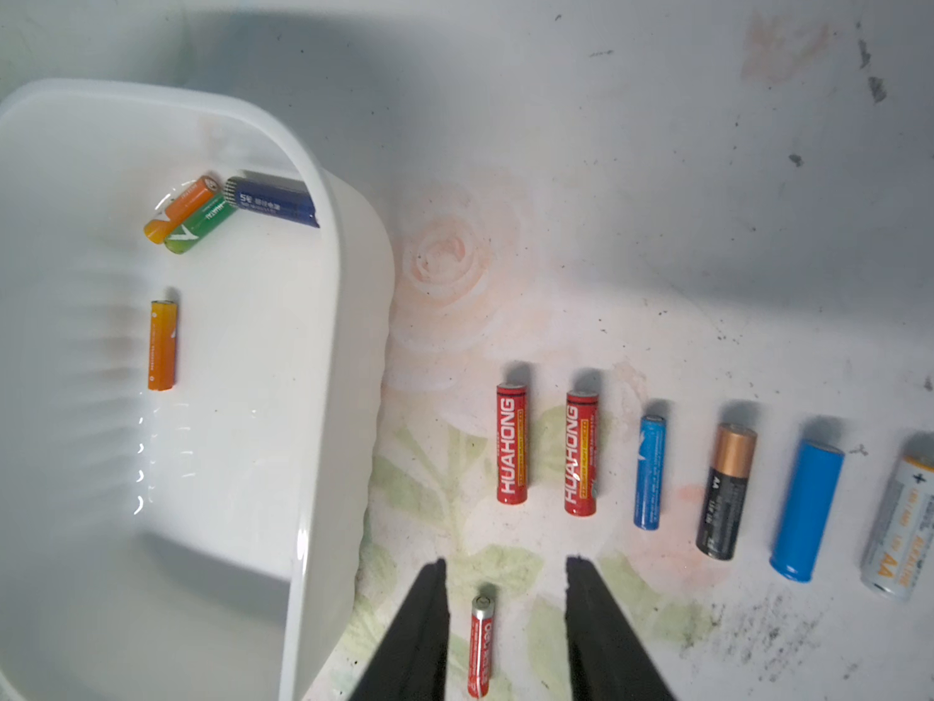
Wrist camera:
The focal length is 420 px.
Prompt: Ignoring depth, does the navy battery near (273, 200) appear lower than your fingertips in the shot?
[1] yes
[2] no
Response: [2] no

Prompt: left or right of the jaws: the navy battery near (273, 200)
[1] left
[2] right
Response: [1] left

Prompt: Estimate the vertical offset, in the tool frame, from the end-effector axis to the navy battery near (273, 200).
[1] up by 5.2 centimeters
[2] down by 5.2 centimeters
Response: [1] up by 5.2 centimeters

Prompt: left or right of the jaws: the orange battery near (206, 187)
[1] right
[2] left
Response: [2] left

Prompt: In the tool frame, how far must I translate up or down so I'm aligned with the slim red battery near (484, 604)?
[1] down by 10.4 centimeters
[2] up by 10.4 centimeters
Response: [1] down by 10.4 centimeters

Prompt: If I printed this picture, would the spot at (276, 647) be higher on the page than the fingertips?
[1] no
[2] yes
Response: [1] no

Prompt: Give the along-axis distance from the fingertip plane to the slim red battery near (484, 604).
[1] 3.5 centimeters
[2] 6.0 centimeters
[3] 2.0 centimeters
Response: [2] 6.0 centimeters

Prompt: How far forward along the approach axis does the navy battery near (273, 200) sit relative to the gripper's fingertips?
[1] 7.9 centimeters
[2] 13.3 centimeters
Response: [2] 13.3 centimeters

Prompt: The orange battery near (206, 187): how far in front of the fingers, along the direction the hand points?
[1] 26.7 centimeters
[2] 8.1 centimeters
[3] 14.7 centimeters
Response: [3] 14.7 centimeters

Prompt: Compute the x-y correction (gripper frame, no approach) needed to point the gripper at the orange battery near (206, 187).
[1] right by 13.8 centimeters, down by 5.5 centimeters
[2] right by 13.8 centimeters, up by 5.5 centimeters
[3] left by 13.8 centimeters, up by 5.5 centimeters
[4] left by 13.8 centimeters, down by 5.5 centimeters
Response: [3] left by 13.8 centimeters, up by 5.5 centimeters

